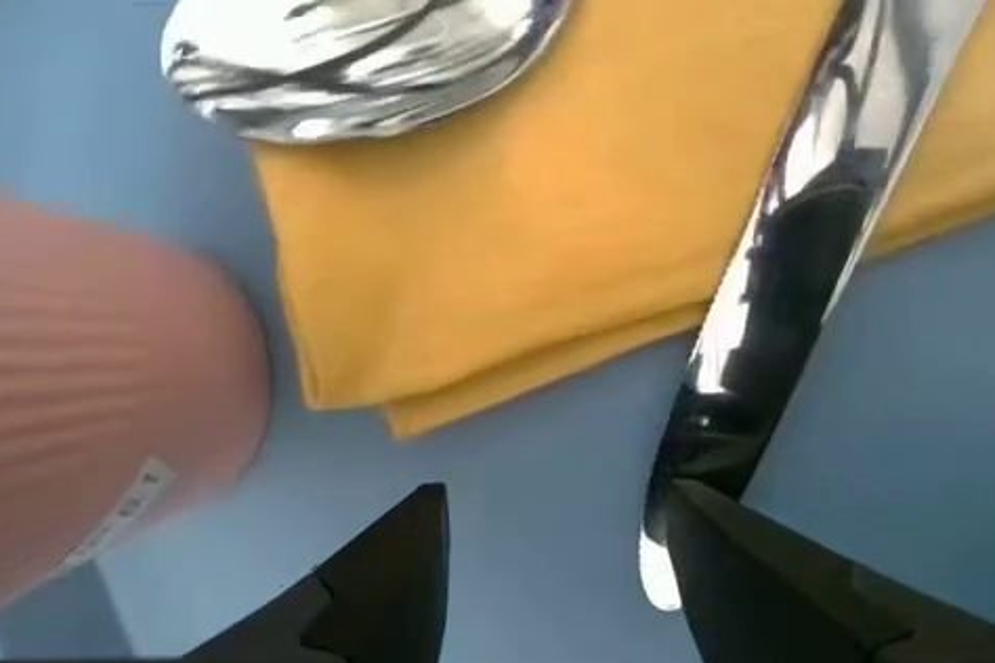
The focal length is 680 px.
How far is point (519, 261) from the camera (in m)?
0.102
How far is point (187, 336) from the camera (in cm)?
11.2
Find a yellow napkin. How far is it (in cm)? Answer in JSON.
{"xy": [506, 233], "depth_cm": 10.2}
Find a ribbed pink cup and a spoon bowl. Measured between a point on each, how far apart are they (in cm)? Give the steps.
Ribbed pink cup: at (5, 399), depth: about 7.9 cm
Spoon bowl: at (362, 53), depth: about 9.8 cm
Offset across the image: about 6.2 cm
Depth offset = 9.8 - 7.9 = 1.9 cm
Distance = sqrt(offset across the image^2 + depth offset^2) = sqrt(6.2^2 + 1.9^2) = 6.5 cm
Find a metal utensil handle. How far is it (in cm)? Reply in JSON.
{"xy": [800, 275], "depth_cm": 9.3}
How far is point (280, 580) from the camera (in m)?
0.138
